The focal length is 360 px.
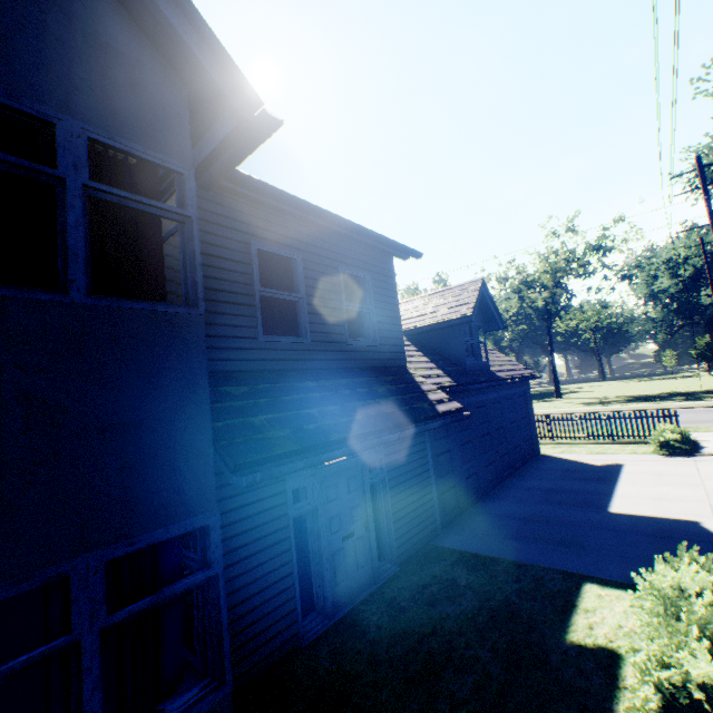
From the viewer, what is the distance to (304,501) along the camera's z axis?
233 inches

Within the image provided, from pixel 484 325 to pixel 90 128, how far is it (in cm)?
1284

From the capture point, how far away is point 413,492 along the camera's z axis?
7.93m

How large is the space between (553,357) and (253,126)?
4907 cm

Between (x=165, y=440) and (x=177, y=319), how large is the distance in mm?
1133

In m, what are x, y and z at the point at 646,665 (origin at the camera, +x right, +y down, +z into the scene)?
(2.73, 2.91, 3.35)

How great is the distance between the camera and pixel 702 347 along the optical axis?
57.3m

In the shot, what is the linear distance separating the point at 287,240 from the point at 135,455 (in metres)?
4.38

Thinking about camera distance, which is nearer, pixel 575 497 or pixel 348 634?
pixel 348 634

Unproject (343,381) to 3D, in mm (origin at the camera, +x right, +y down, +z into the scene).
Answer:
(-227, 444, 6309)

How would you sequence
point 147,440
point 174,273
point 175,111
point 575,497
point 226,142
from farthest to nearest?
point 575,497
point 174,273
point 226,142
point 175,111
point 147,440

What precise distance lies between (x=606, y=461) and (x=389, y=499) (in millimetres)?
10351

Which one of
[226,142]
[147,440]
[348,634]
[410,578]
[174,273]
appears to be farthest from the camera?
[410,578]

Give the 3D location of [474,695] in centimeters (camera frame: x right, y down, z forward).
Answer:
(132, 382, 402)

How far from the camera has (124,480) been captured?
288cm

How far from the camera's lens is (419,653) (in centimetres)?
475

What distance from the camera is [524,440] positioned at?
14438mm

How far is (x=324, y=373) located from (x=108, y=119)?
168 inches

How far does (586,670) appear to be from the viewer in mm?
4184

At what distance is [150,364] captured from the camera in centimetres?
317

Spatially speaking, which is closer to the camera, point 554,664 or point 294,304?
point 554,664

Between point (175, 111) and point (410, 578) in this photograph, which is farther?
point (410, 578)

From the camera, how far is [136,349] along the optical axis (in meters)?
3.10
